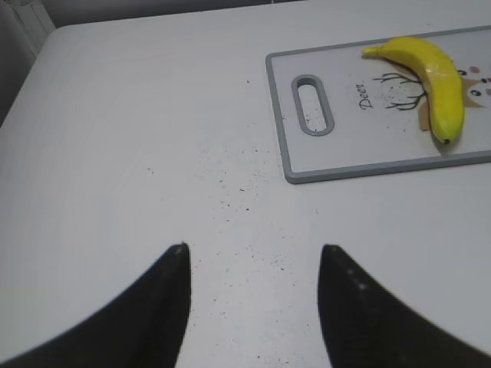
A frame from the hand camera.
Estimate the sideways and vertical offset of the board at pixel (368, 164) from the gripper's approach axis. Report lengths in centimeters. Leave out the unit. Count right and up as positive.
(+12, -6)
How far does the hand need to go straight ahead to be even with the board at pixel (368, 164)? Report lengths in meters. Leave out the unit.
0.28
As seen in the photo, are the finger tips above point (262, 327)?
yes
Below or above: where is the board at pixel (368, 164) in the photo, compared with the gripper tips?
above
